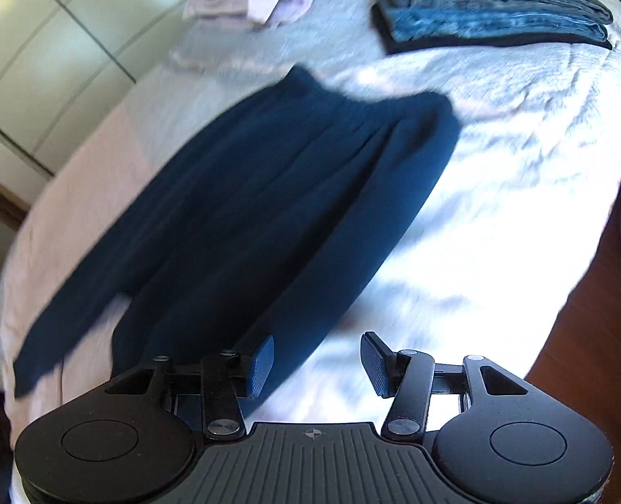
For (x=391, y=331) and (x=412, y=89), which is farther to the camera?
(x=412, y=89)

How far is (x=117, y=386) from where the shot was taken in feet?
0.216

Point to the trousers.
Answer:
[281,211]

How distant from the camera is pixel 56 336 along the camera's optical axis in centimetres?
33.8

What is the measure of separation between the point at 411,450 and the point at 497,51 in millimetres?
358

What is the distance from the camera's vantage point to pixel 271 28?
0.467 m

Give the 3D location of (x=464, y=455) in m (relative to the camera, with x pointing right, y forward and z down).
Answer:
(0.029, 0.042, 0.038)

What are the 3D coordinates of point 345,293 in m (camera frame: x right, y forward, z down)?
(0.020, 0.172, 0.024)

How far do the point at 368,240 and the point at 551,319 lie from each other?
0.427 feet

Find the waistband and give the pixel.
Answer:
(375,101)

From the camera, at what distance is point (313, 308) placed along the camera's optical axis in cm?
16.9

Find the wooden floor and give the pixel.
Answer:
[592,350]

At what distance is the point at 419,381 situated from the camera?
0.251 ft

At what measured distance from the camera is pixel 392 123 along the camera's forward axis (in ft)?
0.787

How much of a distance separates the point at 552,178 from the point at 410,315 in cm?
15.4

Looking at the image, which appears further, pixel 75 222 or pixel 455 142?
pixel 75 222

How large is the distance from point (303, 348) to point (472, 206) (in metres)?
0.148

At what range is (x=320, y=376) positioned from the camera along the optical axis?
0.177 meters

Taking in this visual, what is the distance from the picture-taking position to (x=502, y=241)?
0.171 metres
